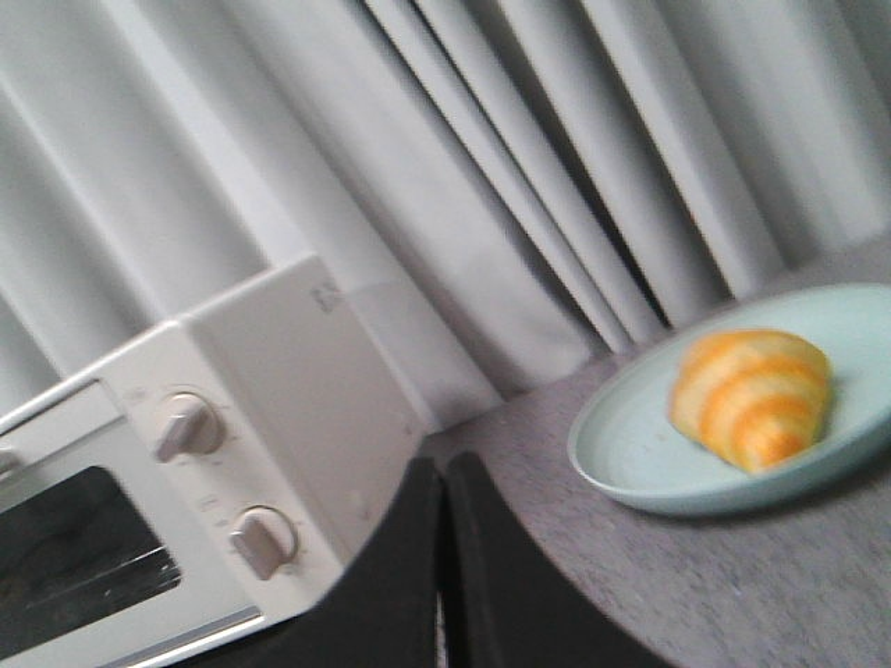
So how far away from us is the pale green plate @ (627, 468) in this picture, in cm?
41 cm
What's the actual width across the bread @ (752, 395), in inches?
3 in
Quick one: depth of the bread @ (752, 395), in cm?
34 cm
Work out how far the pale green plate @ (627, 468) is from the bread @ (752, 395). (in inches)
4 in
